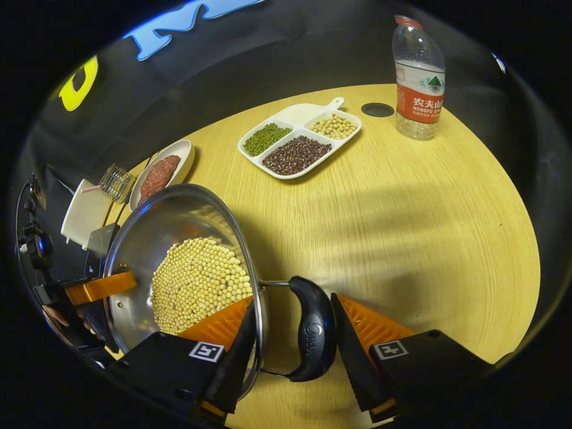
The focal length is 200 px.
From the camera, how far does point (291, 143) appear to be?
0.230 metres

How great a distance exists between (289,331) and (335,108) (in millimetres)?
315

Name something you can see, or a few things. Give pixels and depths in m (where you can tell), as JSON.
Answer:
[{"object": "water bottle", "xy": [417, 77]}, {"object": "pot", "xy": [167, 217], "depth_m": 0.193}]

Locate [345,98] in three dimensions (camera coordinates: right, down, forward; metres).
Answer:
(0.109, -0.248, 0.286)

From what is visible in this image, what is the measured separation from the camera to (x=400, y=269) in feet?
0.418

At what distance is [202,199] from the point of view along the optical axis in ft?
0.501

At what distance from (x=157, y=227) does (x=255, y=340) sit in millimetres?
192

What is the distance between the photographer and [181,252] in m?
0.207

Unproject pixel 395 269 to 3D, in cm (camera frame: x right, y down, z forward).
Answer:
(8.7, 4.9, 12.9)

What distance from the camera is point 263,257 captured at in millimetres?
177

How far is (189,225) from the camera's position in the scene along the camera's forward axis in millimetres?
199

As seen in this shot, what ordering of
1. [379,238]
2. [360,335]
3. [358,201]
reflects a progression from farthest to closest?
[358,201]
[379,238]
[360,335]

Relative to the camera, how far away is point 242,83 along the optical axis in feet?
1.062

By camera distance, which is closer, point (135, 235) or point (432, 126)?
point (432, 126)

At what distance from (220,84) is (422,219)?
0.470 metres

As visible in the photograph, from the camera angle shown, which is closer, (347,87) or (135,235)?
(135,235)

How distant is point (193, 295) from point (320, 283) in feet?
0.447

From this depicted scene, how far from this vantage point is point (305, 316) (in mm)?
89
